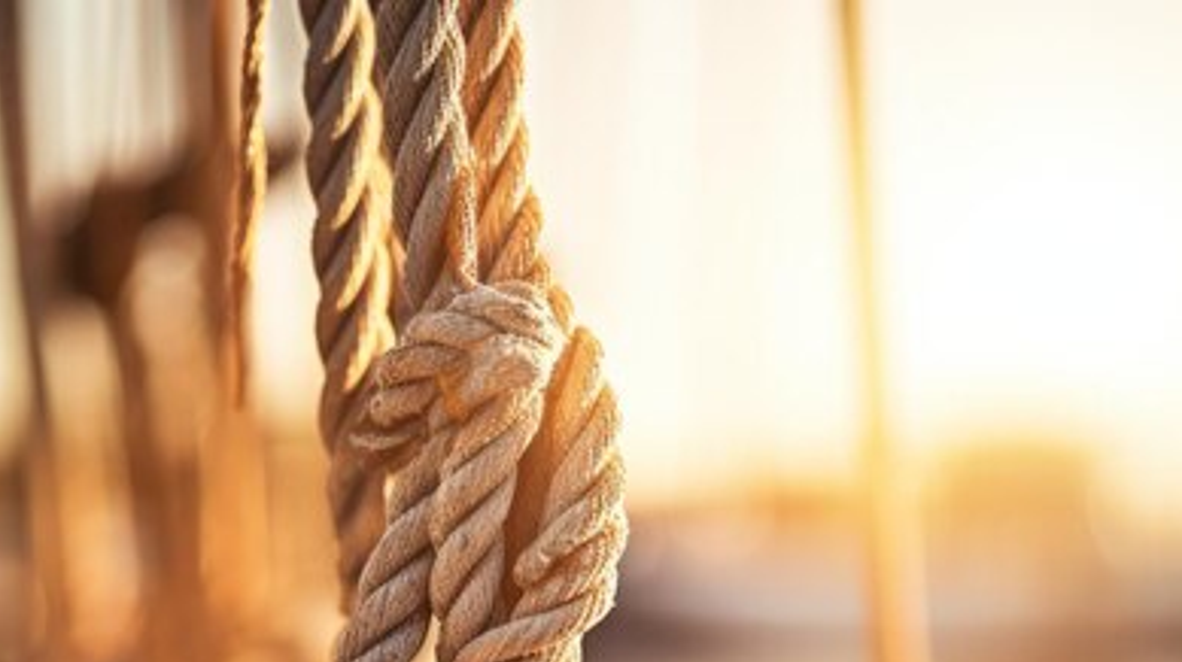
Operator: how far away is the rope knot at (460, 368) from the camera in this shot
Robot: 94.9 centimetres
